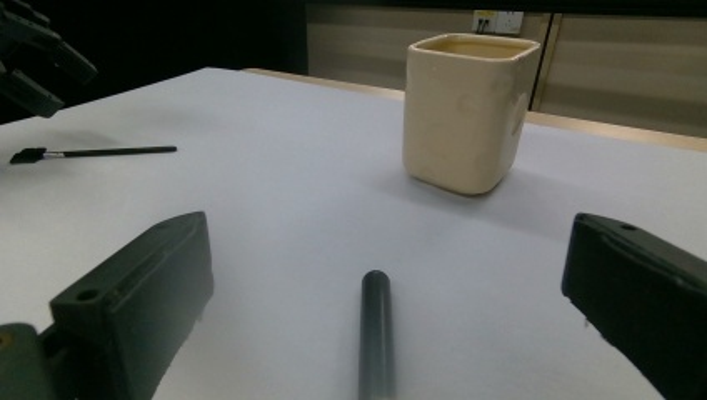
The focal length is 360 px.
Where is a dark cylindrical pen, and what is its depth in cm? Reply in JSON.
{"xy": [376, 365], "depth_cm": 16.1}
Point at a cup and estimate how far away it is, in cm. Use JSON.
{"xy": [469, 70], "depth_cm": 23.9}
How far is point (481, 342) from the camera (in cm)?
18.4
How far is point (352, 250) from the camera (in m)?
0.24
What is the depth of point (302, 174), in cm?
33.5
